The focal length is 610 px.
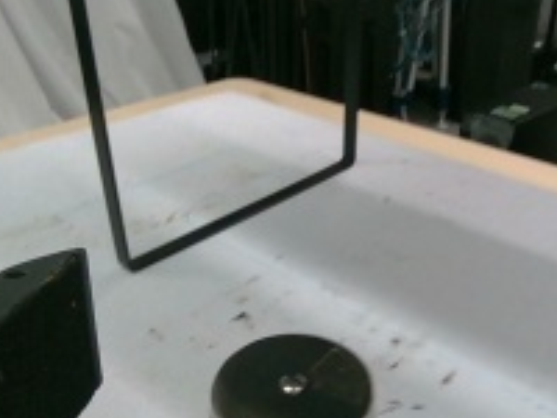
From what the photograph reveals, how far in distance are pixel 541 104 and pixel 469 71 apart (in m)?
0.786

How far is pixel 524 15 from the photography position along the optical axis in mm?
2259

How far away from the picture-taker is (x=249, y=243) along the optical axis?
360 mm

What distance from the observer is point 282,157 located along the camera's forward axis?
1.563ft

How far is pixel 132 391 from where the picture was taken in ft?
0.837

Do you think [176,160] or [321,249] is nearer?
[321,249]

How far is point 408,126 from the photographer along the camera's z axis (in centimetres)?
59.2

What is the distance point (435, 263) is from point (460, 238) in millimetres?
35

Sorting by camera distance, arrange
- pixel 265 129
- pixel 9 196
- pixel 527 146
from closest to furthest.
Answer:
pixel 9 196 → pixel 265 129 → pixel 527 146

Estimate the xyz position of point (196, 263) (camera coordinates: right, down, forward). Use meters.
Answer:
(-0.045, 0.031, 0.343)

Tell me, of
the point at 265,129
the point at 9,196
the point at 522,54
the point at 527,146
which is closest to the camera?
the point at 9,196

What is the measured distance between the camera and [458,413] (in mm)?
236

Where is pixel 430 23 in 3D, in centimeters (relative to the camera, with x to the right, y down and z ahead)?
(58.1, -70.4, 229.1)

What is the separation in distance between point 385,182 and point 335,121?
13.3 cm

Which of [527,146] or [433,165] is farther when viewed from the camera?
[527,146]

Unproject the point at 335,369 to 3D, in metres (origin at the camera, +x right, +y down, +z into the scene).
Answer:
(0.014, 0.040, 0.149)

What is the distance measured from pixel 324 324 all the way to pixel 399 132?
33.0 cm

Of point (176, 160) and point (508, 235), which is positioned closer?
point (508, 235)

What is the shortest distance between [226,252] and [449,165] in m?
0.199

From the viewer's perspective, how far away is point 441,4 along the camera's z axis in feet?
7.427

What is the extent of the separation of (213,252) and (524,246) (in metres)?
0.184

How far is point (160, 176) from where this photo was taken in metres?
0.447

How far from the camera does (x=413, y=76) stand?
233.5 cm
